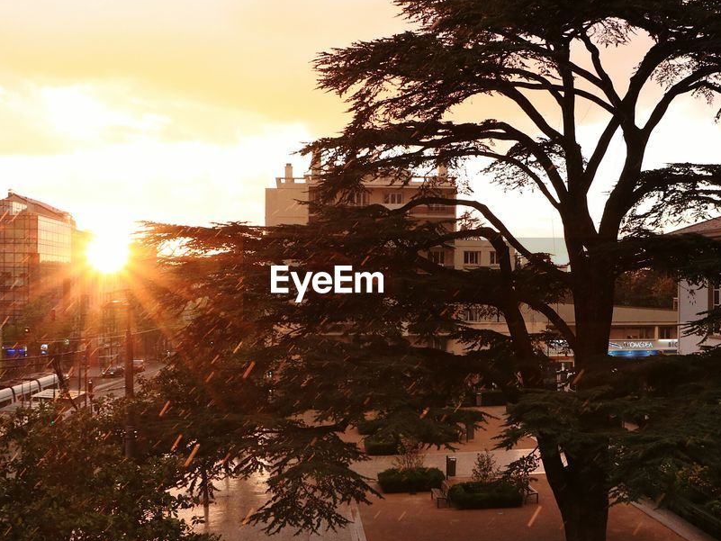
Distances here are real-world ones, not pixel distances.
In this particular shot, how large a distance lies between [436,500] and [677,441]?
1630 cm

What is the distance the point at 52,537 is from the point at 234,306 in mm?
5926

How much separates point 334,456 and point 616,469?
16.3 ft

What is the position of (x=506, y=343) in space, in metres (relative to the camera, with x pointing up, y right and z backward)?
(-1.74, 3.48, -18.61)

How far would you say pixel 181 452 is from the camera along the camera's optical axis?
15430 mm

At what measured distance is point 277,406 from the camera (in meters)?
16.1

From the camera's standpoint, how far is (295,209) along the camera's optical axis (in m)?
74.7

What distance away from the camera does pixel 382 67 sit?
1728 cm

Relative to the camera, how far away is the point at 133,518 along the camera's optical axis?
12.3m

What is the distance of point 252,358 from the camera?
16.4 m

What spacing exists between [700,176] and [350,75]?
7996 millimetres

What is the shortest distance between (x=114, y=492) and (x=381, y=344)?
575 centimetres

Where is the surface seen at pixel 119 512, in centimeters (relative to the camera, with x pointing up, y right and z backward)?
(-368, -364, -1224)

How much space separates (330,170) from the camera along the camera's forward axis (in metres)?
18.2

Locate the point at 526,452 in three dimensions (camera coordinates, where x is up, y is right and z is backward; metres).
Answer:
(-8.24, 7.52, -35.28)

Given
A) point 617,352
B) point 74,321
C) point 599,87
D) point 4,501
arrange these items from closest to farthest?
1. point 4,501
2. point 599,87
3. point 617,352
4. point 74,321

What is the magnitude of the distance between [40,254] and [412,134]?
71.0 m

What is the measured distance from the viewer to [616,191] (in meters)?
18.5

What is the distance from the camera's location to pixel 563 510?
1914 cm

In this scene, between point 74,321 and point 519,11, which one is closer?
point 519,11

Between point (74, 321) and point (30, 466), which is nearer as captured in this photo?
point (30, 466)

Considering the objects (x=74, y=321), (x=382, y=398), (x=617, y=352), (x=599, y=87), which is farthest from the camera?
(x=74, y=321)
